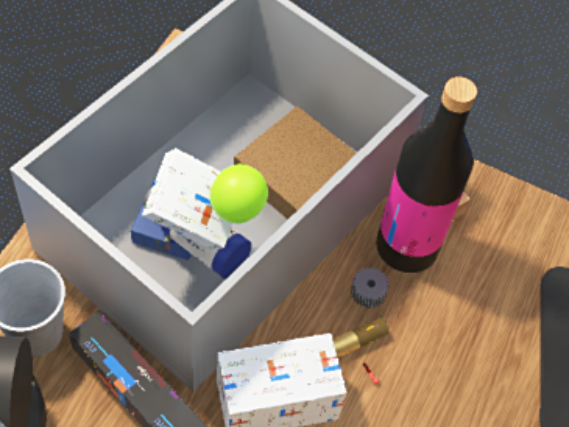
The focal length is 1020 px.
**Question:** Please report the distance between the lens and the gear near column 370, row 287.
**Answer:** 117.4 centimeters

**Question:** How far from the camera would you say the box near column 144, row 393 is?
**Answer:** 107.2 centimeters

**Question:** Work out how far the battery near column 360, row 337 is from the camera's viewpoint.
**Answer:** 114.4 centimeters

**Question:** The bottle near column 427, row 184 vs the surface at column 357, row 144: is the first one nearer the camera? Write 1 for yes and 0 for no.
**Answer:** 1

